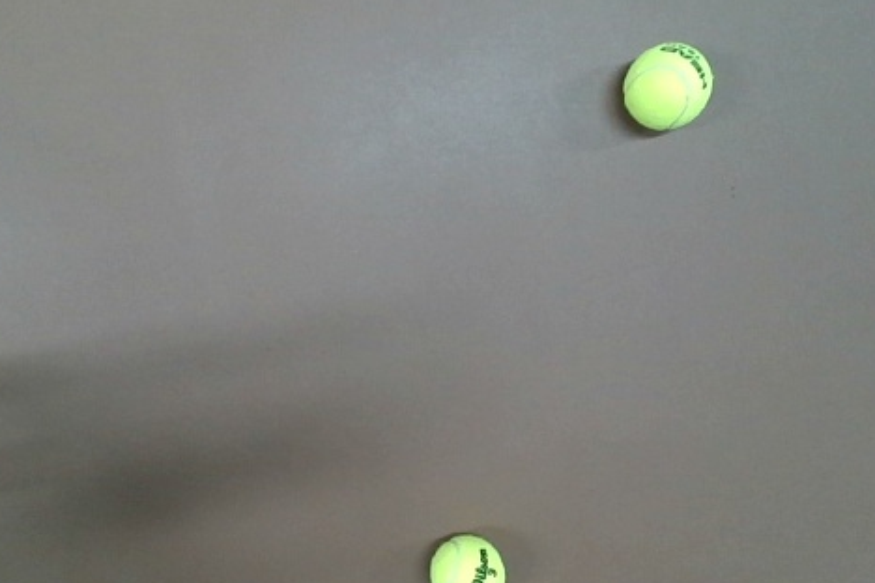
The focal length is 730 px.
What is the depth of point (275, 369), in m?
0.659
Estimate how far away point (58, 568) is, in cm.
69.7
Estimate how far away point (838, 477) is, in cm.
68.1
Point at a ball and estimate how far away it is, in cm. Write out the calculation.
Position in the image: (670, 79)
Edge pixels: (639, 58), (696, 115)
Span in pixels = √((696 − 639)² + (115 − 58)²) = 81 px
True span ≈ 6.3 cm
Depth = focal length × true span ÷ span in pixels = 730 × 6.3 ÷ 81 = 56.8 cm
